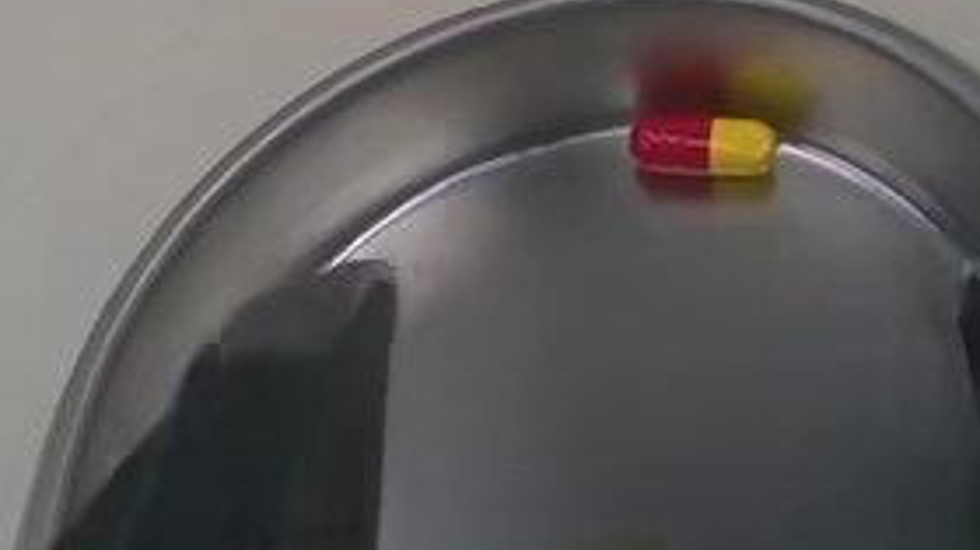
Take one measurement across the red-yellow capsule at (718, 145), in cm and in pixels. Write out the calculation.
Physical size ≈ 1.8 cm
Opposite edges: (631, 145), (775, 145)
Size in pixels = 775 − 631 = 144 px
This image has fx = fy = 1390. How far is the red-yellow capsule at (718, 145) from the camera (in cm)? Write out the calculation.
Depth = focal length × physical size ÷ size in pixels = 1390 × 1.8 ÷ 144 = 17.4 cm
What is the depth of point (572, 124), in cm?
17.5
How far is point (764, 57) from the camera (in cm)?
16.5
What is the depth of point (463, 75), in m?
0.17
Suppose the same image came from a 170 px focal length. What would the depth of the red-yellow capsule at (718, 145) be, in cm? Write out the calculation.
Depth = focal length × physical size ÷ size in pixels = 170 × 1.8 ÷ 144 = 2.1 cm
